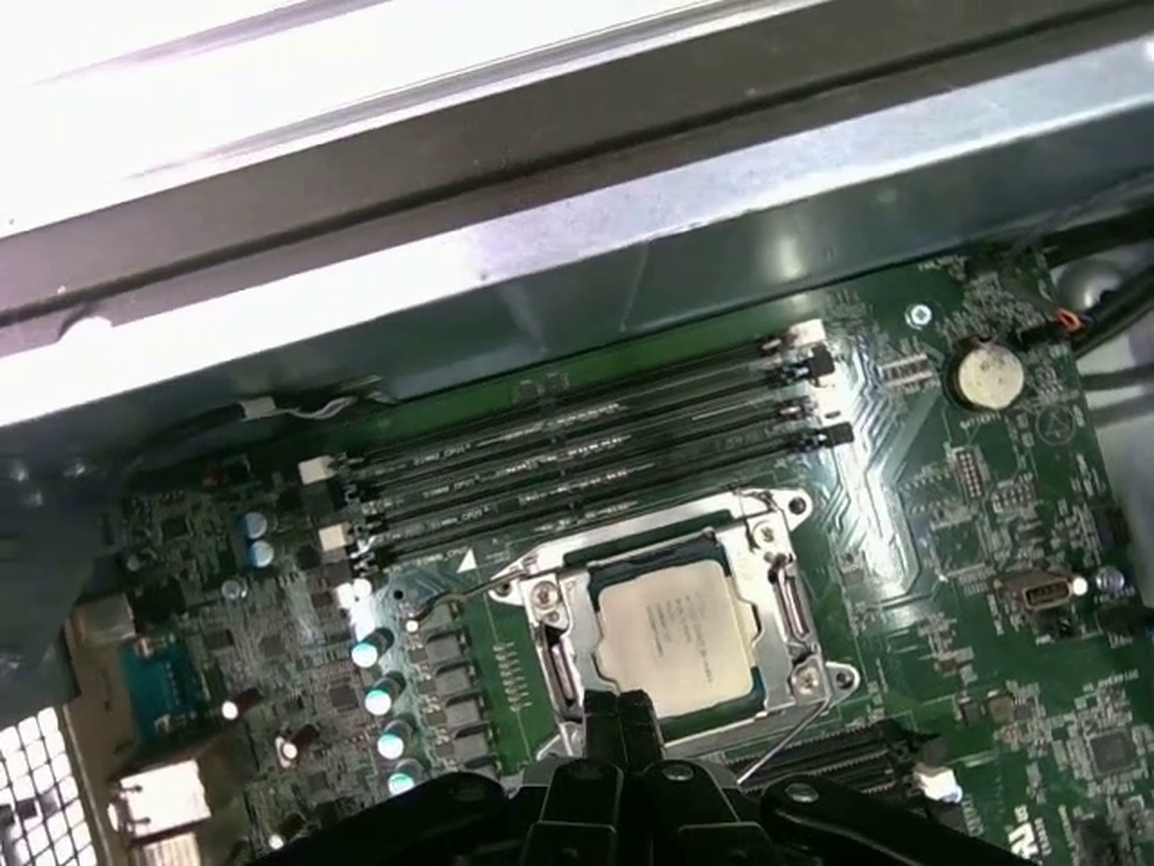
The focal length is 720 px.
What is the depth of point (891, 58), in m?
0.07
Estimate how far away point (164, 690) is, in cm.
21.5
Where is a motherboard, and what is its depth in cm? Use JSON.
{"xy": [815, 518], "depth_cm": 22.0}
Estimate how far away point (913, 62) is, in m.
0.07
